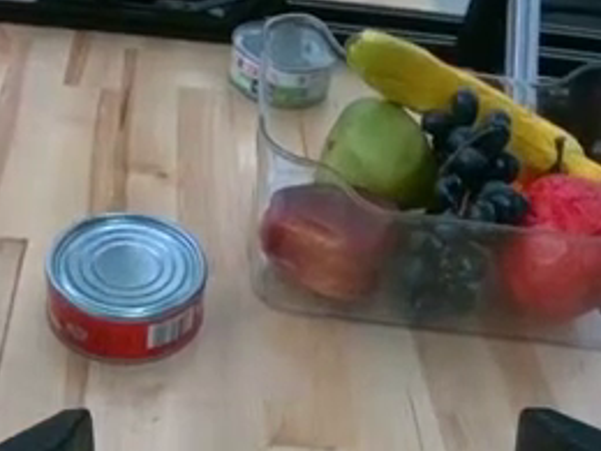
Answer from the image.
In a mirror-image copy of the picture, is the green fruit located at (x=377, y=149) farther left than the can located at (x=125, y=262)? Answer: Yes.
For a narrow frame that holds only half the photo, left or right, which half should go in so the can located at (x=125, y=262) is excluded? Answer: Right.
If someone viewed this photo upside down, would the can located at (x=125, y=262) look higher than the green fruit located at (x=377, y=149) to them? Answer: Yes.
